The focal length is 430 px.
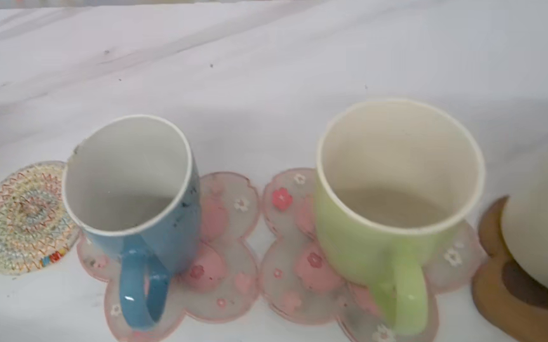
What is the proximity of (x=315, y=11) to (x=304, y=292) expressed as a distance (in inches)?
11.41

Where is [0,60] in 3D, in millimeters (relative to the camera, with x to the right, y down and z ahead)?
(-324, -124, 456)

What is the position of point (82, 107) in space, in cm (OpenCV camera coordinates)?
(-20.0, -6.2, 41.4)

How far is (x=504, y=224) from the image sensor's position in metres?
0.324

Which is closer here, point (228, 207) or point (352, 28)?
point (228, 207)

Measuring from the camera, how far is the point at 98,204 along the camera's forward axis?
26.8 centimetres

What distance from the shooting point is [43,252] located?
0.324m

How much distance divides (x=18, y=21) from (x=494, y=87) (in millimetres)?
524

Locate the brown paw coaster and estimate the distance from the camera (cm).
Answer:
[517,307], 30.6 cm

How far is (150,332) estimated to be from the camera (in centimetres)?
29.4

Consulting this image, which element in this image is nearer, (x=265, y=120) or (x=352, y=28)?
(x=265, y=120)

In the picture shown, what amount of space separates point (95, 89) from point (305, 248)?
0.268 metres

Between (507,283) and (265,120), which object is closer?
(507,283)

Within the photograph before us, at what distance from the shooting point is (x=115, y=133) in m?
0.267

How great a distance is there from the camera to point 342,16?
470 mm

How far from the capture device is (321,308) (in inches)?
12.08

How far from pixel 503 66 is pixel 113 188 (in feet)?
1.150

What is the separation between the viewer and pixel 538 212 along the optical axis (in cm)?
28.4
